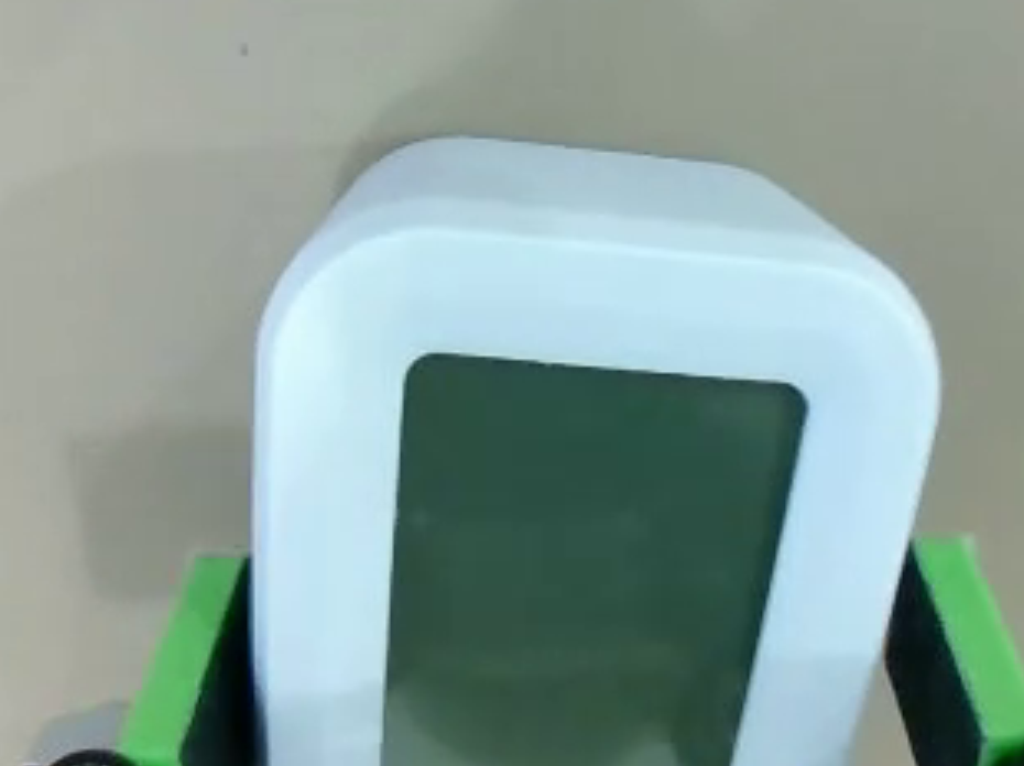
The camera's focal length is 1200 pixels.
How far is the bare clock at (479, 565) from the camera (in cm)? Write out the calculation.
True size: about 6.1 cm
Edge pixels: (256, 561), (893, 575)
Size in the image = sqrt((893 - 256)^2 + (575 - 561)^2) = 637 px
Depth = focal length * true size / size in the image = 1200 * 6.1 / 637 = 11.5 cm
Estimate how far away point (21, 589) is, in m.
0.172
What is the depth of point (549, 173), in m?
0.122
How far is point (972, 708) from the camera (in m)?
0.103
